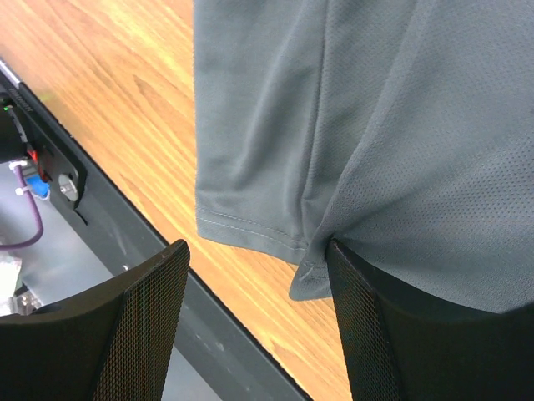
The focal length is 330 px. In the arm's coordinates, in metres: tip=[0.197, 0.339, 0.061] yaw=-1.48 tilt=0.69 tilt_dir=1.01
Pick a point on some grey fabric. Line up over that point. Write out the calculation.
Grey fabric: pixel (385, 138)
Where the gripper would land: (291, 216)
Error right in the image ≈ 0.045 m
Error up in the image ≈ 0.051 m
Image right, in the arm's axes = (cos(yaw), sin(yaw)) = (cos(-1.48), sin(-1.48)) = (0.091, -0.996)
Image up, in the arm's axes = (-sin(yaw), cos(yaw)) = (0.996, 0.091)
Move = error right * image right + error up * image up = 0.045 * (0.091, -0.996) + 0.051 * (0.996, 0.091) = (0.055, -0.040) m
Target = tip + move = (0.197, 0.339) + (0.055, -0.040) = (0.252, 0.299) m
Length of the move = sqrt(0.055^2 + (-0.040)^2) = 0.068 m
Lined up before the move (within 0.02 m)? 0.068 >= 0.02, so no
